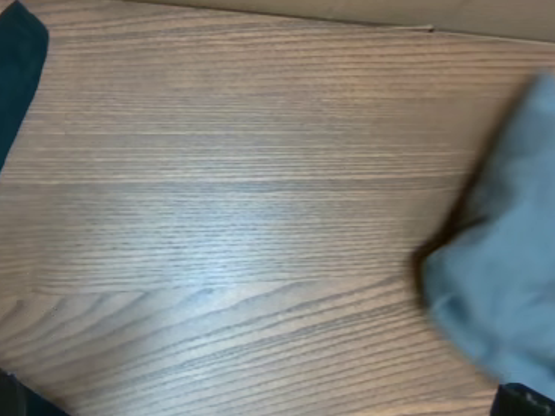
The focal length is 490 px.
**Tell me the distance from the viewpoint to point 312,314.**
17.2 in

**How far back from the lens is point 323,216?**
18.0 in

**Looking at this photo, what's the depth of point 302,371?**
16.7 in

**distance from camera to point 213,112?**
17.4 in

